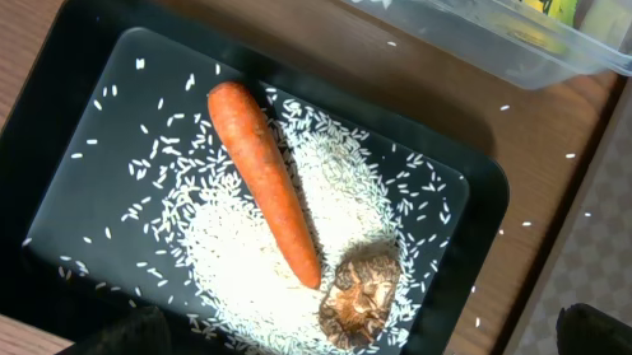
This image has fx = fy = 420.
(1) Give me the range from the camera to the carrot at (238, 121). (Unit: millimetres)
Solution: 238 millimetres
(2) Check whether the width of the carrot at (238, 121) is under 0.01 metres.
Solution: no
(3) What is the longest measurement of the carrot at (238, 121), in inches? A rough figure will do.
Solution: 5 inches
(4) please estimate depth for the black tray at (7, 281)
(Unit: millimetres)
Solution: 241 millimetres
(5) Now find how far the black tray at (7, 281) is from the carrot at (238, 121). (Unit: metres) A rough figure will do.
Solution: 0.17 metres
